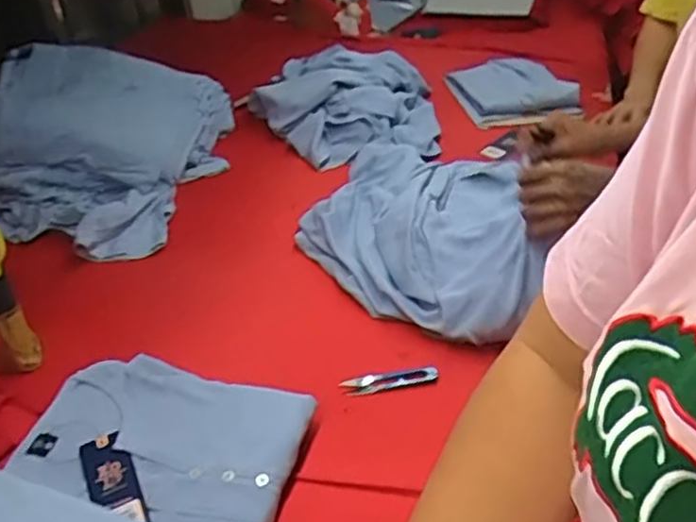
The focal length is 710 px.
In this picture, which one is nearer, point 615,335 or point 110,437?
point 615,335

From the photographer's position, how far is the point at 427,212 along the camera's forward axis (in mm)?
926

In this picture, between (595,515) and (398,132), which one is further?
(398,132)

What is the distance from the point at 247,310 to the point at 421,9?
1263 mm

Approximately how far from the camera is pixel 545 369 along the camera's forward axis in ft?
1.352

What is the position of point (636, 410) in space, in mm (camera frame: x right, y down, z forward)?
(110, 57, 272)

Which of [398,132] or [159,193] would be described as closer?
[159,193]

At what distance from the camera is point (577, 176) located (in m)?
0.724

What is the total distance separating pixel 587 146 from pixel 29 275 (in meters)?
0.778

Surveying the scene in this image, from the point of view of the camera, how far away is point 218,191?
117.1 cm

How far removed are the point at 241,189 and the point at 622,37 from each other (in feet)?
3.355

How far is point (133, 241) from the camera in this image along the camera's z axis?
1.001 metres

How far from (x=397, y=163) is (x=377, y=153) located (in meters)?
0.054

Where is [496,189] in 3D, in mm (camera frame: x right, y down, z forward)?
(203, -98, 984)

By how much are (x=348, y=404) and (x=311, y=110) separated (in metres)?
0.680

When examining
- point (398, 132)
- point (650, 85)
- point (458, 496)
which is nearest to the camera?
point (458, 496)

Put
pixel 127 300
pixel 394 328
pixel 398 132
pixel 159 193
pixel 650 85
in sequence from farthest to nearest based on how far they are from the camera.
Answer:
pixel 650 85 → pixel 398 132 → pixel 159 193 → pixel 127 300 → pixel 394 328

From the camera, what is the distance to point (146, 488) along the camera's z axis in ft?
2.114

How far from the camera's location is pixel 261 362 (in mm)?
898

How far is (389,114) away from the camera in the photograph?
1.287 m

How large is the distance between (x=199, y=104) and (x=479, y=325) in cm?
68.8

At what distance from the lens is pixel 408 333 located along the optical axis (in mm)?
845

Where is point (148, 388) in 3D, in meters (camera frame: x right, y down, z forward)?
(-0.206, 0.132, 0.731)
